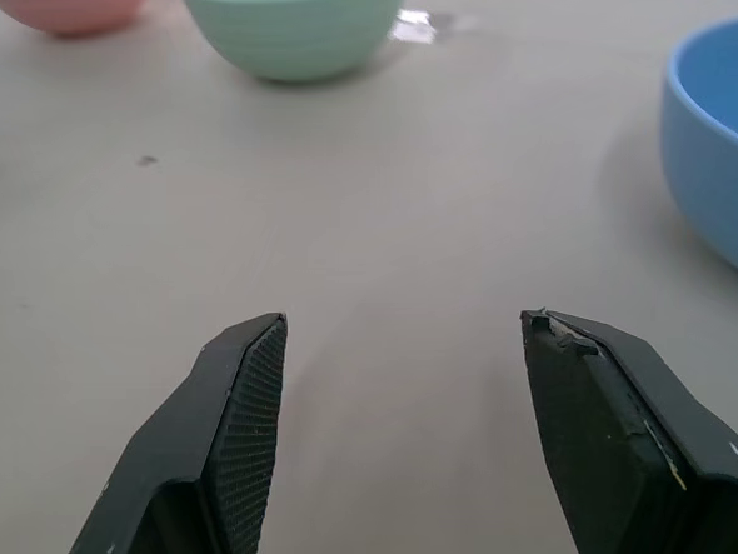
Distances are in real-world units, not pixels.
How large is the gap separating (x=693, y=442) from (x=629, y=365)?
0.014m

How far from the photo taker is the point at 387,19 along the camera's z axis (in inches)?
9.61

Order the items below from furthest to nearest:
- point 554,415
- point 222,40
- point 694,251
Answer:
point 222,40 > point 694,251 > point 554,415

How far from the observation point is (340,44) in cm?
23.6

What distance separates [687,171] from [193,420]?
149 millimetres

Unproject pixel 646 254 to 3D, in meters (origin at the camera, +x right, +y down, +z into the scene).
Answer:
(0.096, -0.008, 0.172)

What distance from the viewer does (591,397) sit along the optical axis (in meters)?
0.072

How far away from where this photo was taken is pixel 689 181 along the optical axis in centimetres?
14.4

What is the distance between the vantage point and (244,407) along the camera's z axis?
7.1cm

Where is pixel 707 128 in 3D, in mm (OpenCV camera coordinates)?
(89, -39, 130)

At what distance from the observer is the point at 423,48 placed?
0.982 ft

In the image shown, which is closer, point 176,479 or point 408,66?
point 176,479

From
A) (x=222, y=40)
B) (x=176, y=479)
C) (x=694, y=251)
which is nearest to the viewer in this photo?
(x=176, y=479)

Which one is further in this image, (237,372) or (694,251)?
(694,251)

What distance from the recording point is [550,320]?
3.64 inches

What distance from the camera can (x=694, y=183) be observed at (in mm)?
142

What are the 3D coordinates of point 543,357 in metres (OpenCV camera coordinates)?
(0.033, 0.015, 0.093)

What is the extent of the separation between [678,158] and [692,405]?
0.108 m

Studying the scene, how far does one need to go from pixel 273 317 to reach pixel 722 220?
129mm

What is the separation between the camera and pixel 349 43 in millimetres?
237

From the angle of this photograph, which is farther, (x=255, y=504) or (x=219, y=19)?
(x=219, y=19)

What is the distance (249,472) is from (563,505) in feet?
0.166

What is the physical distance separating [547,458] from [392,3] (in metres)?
0.224
